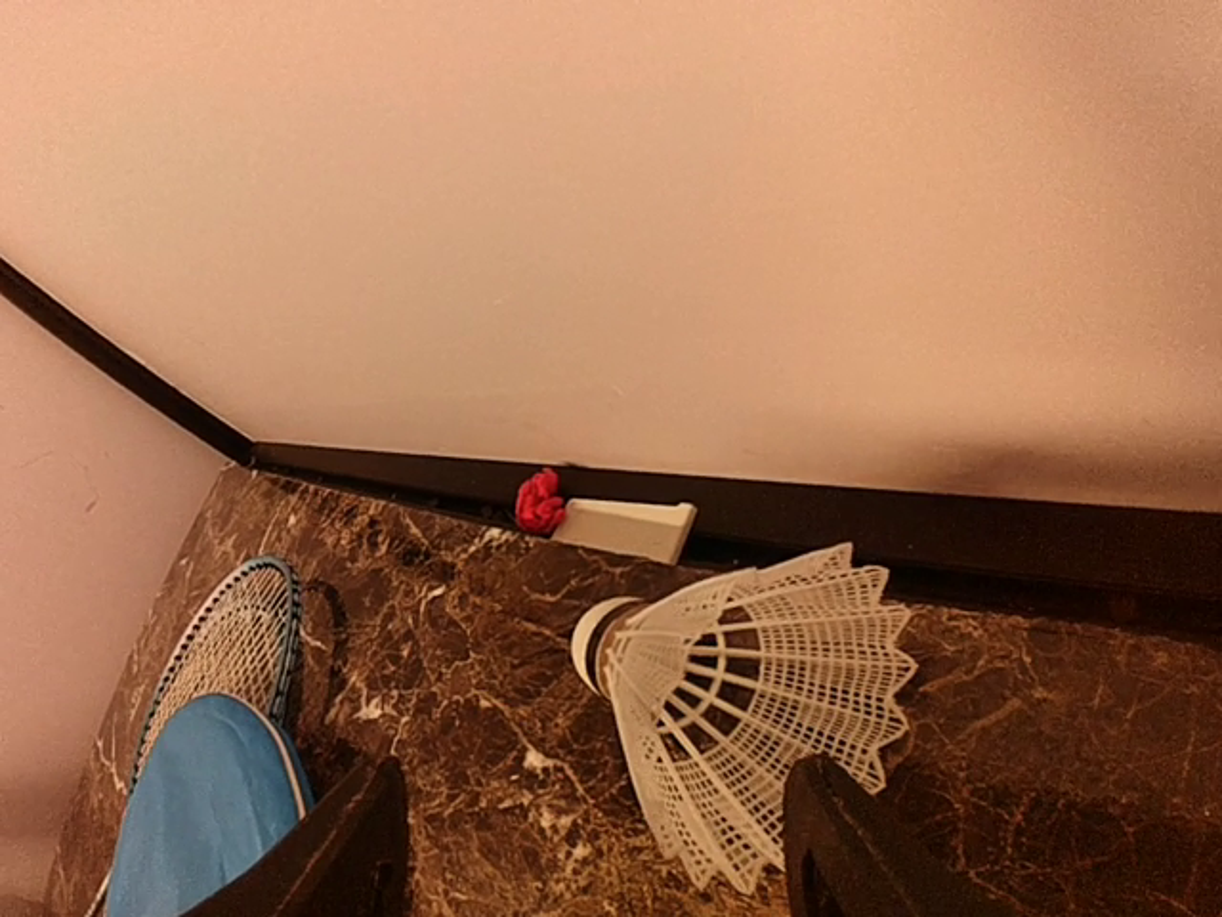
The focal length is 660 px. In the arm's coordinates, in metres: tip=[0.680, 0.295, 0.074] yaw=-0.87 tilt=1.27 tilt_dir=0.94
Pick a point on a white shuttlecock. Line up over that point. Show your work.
White shuttlecock: at (749, 673)
Where the gripper would land: (722, 826)
Error right in the image ≈ 0.007 m
Error up in the image ≈ 0.036 m
Image right, in the arm's axes = (cos(yaw), sin(yaw)) = (cos(-0.87), sin(-0.87)) = (0.645, -0.764)
Image up, in the arm's axes = (-sin(yaw), cos(yaw)) = (0.764, 0.645)
Move = error right × image right + error up × image up = 0.007 × (0.645, -0.764) + 0.036 × (0.764, 0.645) = (0.032, 0.018) m
Target = tip + move = (0.680, 0.295) + (0.032, 0.018) = (0.712, 0.313) m
Distance to move = √(0.032² + 0.018²) = 0.037 m
Already lined up (within 0.02 m)? 0.037 ≥ 0.02, so no
